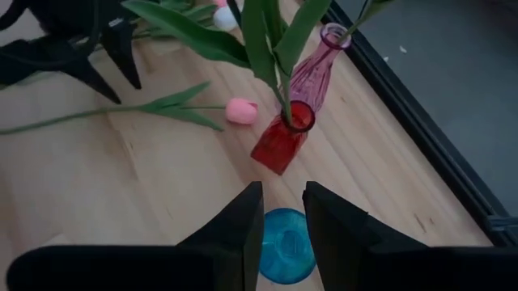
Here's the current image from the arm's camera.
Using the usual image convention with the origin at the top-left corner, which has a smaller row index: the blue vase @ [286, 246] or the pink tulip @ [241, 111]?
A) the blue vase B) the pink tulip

B

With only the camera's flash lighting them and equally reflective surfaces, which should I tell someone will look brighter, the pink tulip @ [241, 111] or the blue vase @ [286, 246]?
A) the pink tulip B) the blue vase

B

